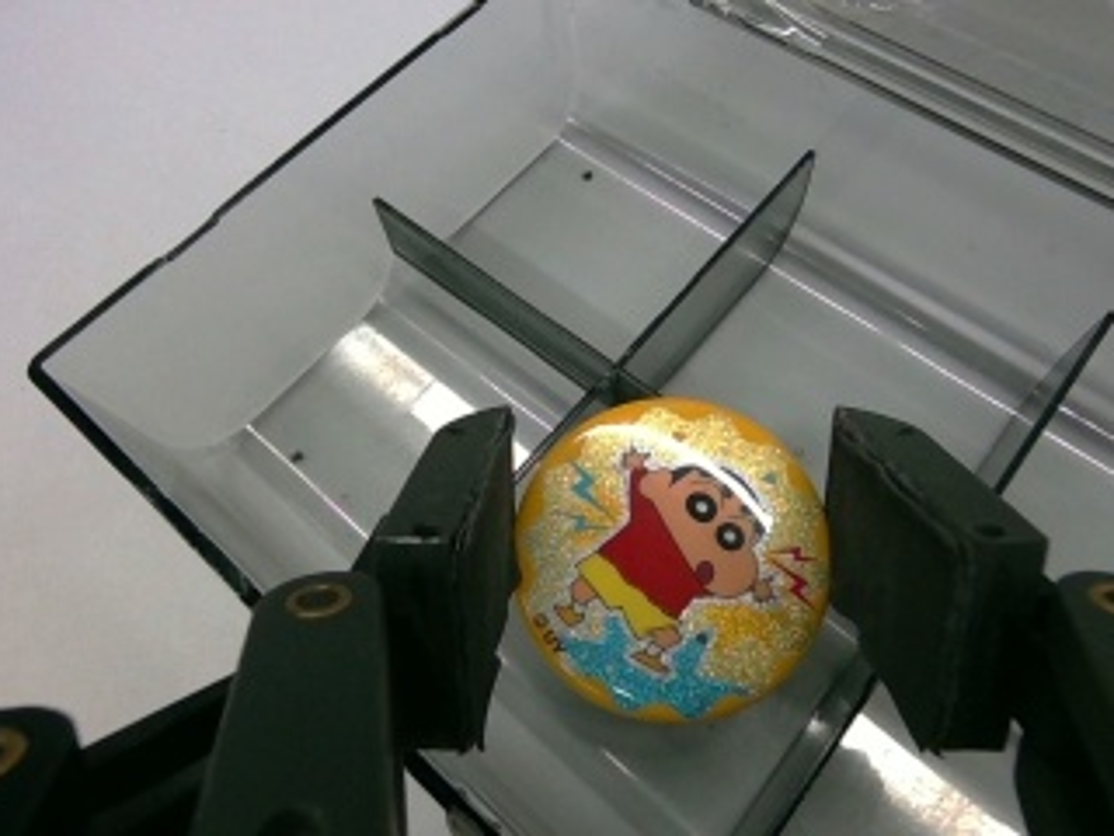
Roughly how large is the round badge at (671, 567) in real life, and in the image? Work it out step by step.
True size ~ 3.7 cm
Opposite edges: (671, 398), (671, 719)
Apparent size = 719 - 398 = 321 px
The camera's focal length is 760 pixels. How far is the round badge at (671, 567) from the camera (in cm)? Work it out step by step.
Depth = focal length * true size / apparent size = 760 * 3.7 / 321 = 8.8 cm
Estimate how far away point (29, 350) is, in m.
0.165
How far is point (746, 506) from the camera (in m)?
0.087
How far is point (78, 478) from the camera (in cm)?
15.1
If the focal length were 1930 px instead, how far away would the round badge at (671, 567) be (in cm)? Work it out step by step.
Depth = focal length * true size / apparent size = 1930 * 3.7 / 321 = 22.2 cm
